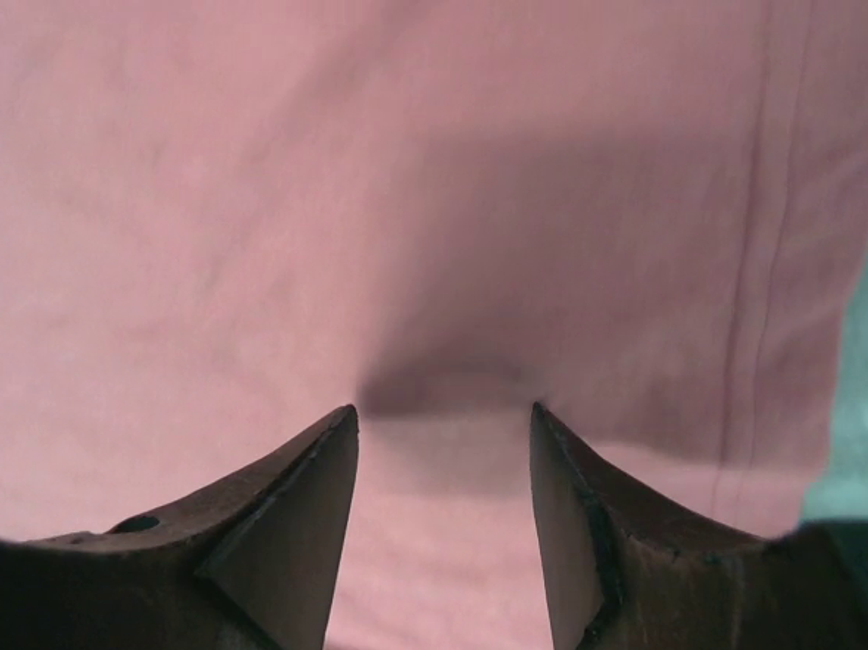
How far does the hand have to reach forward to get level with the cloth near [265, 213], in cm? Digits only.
2.6
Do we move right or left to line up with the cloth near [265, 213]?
left
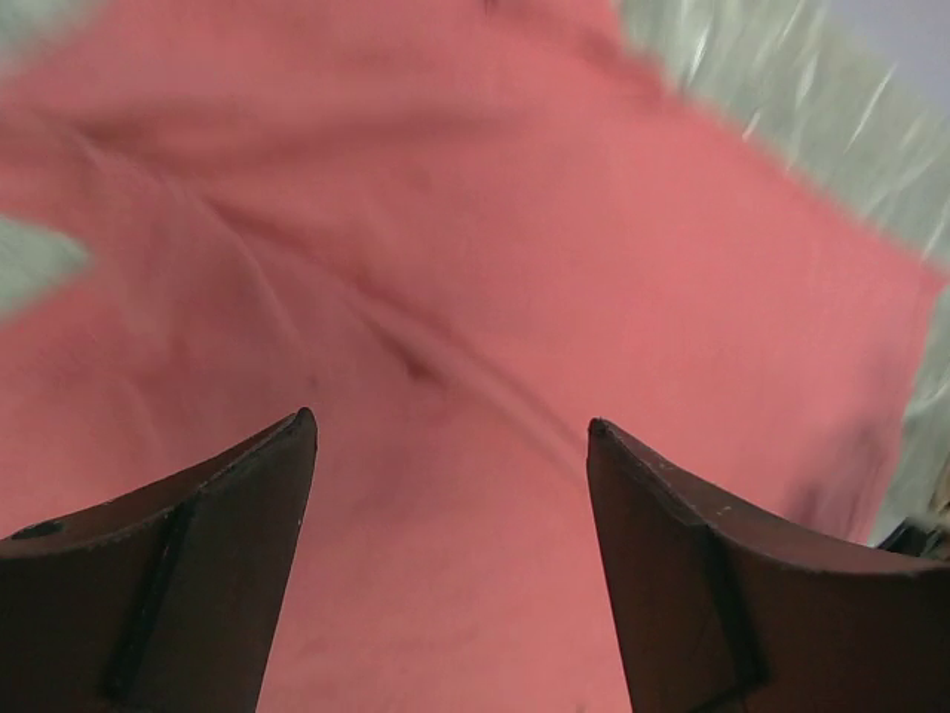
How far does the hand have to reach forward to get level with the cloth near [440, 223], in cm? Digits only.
14.1
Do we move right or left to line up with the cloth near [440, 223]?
left
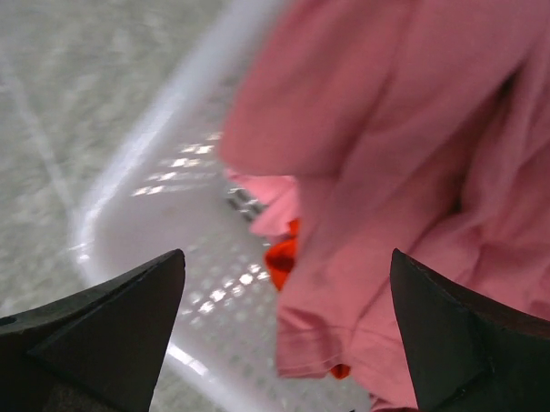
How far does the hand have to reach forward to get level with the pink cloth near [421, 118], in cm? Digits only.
4.2
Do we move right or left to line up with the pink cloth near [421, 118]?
right
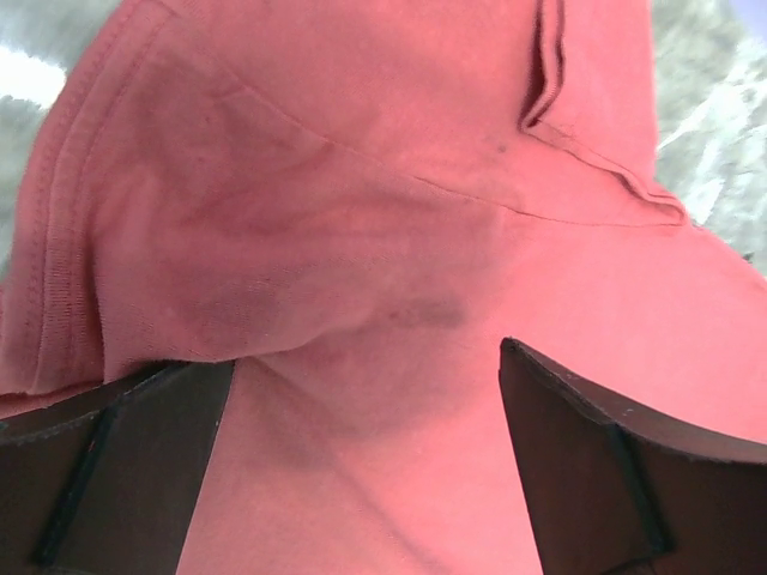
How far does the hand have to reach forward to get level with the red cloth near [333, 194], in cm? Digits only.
3.4
